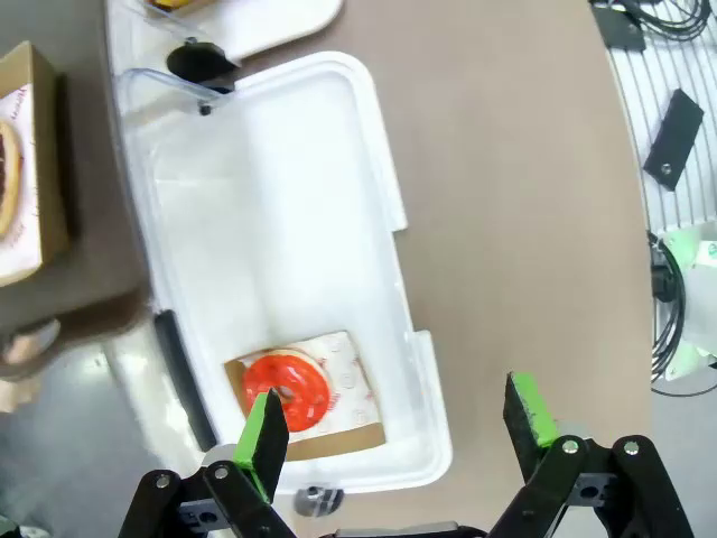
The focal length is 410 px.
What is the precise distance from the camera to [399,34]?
13.75 inches

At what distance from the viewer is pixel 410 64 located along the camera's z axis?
354 millimetres

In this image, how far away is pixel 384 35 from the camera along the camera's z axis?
35.1cm

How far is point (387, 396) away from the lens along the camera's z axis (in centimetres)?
41.4

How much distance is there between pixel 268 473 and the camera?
111 millimetres

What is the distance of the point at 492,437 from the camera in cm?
41.2

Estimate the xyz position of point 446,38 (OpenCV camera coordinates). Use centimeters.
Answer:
(8.7, -23.0, 34.4)

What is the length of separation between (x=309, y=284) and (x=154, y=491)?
1.049 feet

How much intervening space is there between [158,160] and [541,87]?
40.8cm

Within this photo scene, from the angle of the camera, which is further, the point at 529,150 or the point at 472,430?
the point at 472,430

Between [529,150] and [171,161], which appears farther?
[171,161]

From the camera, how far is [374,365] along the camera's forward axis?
409 mm

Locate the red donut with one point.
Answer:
[287, 391]

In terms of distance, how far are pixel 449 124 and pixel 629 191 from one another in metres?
0.198

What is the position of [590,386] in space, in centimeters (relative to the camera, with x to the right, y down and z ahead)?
(25.7, 12.3, 38.5)

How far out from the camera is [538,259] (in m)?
0.371

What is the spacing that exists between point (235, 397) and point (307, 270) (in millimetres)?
158

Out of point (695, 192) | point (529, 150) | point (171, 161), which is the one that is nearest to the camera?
point (529, 150)
